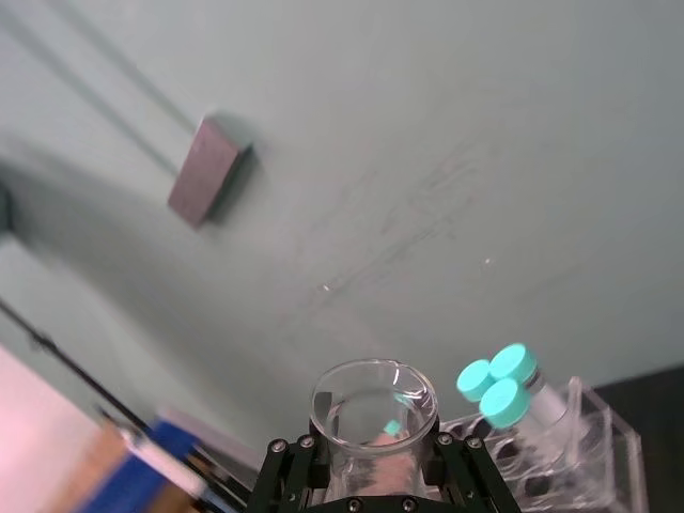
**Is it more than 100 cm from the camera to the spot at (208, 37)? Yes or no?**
no

